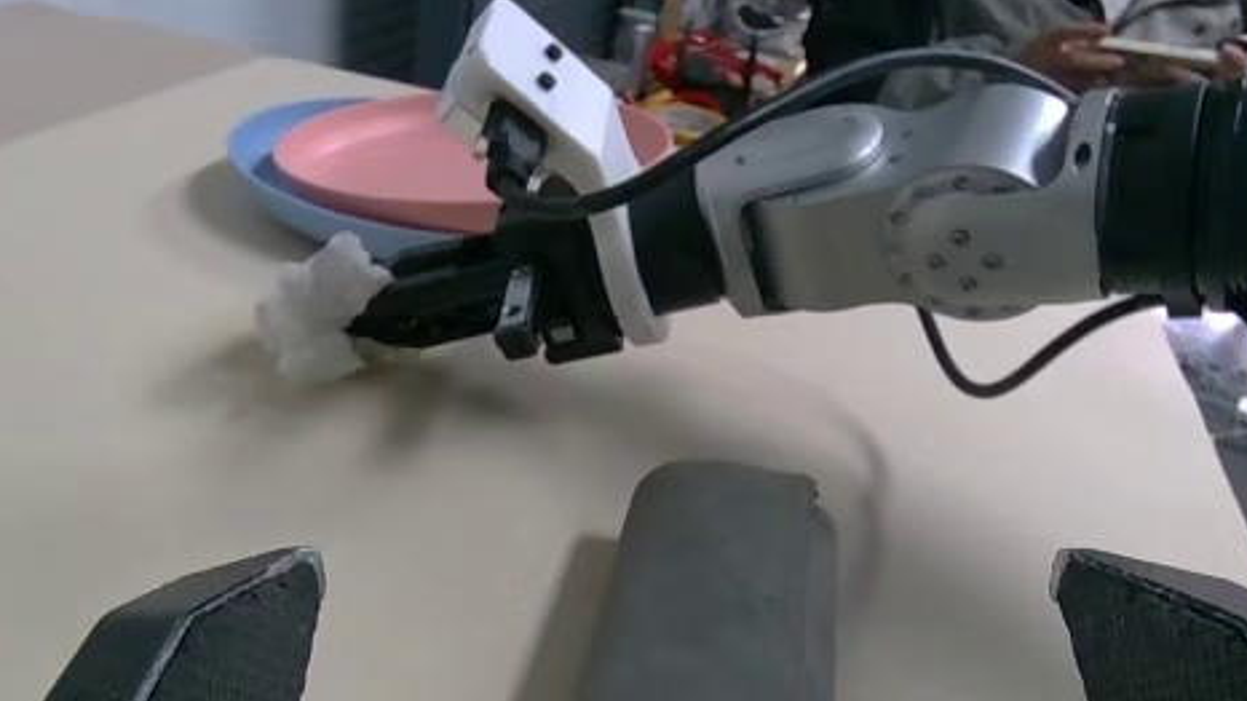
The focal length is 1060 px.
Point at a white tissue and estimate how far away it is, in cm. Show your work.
Pixel: (319, 292)
Edge pixels: (270, 349), (389, 276)
Size in pixels = sqrt((389 - 270)^2 + (349 - 276)^2) = 140 px
True size ≈ 5.2 cm
Distance = focal length * true size / size in pixels = 1060 * 5.2 / 140 = 39.4 cm
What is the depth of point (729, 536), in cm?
29.1
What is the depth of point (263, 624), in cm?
8.9
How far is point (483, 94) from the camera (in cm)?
31.3
